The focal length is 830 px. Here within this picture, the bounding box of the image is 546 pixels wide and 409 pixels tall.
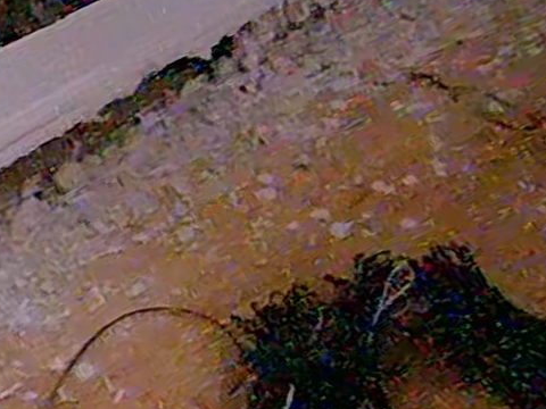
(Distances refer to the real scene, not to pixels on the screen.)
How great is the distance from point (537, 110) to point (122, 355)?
394 millimetres

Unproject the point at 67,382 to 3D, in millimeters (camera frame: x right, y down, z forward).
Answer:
(-135, 117, 532)

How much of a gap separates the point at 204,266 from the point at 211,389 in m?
0.121

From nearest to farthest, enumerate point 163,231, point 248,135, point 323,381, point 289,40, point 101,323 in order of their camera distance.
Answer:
1. point 323,381
2. point 101,323
3. point 163,231
4. point 248,135
5. point 289,40

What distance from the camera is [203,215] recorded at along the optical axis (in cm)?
66.6

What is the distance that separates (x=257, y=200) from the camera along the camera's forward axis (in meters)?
0.681

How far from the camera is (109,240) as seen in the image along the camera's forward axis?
63.7cm

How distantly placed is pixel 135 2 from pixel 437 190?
0.337m

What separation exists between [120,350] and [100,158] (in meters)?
0.194

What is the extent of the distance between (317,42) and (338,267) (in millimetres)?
360

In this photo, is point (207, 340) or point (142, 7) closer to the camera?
point (207, 340)

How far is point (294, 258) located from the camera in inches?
24.54

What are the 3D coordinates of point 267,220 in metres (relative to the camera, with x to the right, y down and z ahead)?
(-0.004, 0.013, 0.662)

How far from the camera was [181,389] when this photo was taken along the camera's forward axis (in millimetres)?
526

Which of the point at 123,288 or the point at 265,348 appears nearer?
the point at 265,348

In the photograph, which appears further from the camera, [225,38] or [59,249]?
[225,38]

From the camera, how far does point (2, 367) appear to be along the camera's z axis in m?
0.534

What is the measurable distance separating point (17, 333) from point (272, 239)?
8.15 inches

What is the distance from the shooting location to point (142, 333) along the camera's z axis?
56.9cm

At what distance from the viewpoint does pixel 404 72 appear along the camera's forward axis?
2.719ft

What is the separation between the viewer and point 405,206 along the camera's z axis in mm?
670

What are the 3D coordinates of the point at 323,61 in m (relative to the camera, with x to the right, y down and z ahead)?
(0.051, -0.144, 0.843)

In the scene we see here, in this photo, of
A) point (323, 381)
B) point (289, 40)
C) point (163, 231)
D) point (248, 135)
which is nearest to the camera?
point (323, 381)
